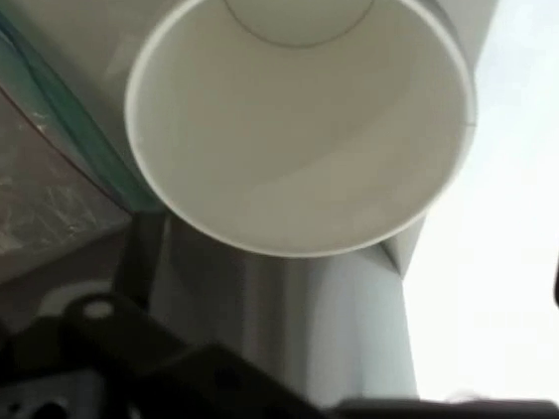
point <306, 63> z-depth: 293 mm
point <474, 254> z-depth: 388 mm
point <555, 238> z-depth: 380 mm
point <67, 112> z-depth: 320 mm
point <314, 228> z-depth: 207 mm
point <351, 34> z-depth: 292 mm
